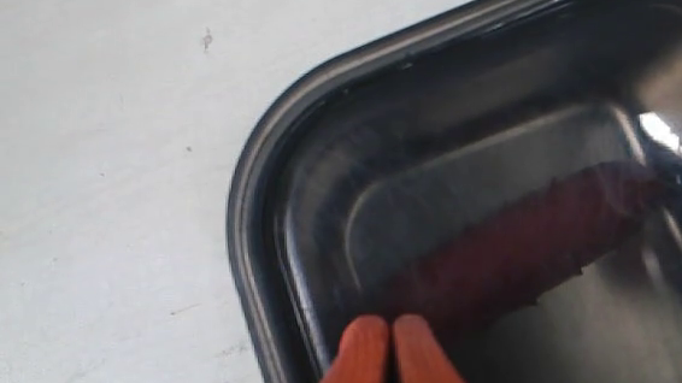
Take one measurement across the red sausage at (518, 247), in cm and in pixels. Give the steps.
True span ≈ 2.6 cm
Opposite edges: (495, 211), (545, 290)
Apparent span = sqrt((545 - 495)^2 + (290 - 211)^2) = 93 px
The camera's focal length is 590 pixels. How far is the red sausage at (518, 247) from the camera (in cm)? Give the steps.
Distance from the camera = focal length * true span / apparent span = 590 * 2.6 / 93 = 16.5 cm
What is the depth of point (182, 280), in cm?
18.0
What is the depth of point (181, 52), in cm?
18.8
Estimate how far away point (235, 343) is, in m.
0.177
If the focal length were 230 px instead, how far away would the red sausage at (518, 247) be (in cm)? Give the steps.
Distance from the camera = focal length * true span / apparent span = 230 * 2.6 / 93 = 6.4 cm
